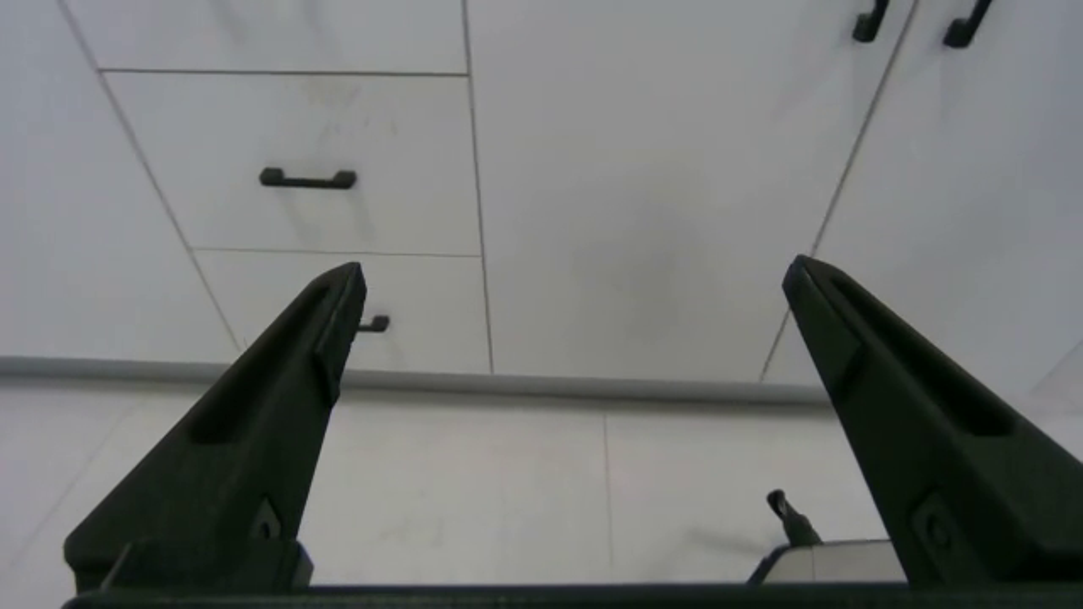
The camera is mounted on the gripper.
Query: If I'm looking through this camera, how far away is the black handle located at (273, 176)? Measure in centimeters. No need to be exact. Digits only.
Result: 61
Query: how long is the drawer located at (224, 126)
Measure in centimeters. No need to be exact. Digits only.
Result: 37
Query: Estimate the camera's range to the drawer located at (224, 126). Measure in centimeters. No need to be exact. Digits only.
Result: 58
